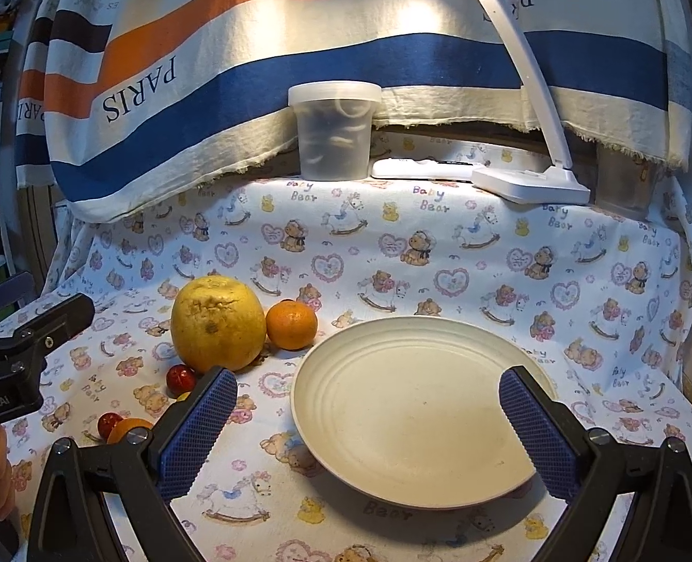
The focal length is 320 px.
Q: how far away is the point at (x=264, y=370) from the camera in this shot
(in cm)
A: Approximately 26.6 cm
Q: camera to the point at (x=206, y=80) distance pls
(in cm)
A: Approximately 26.7 cm
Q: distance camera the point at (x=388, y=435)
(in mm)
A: Approximately 196 mm
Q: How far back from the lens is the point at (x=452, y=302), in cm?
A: Approximately 32.0 cm
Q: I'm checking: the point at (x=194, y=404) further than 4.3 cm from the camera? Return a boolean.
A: True
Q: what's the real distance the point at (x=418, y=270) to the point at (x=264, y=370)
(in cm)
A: Approximately 17.8 cm
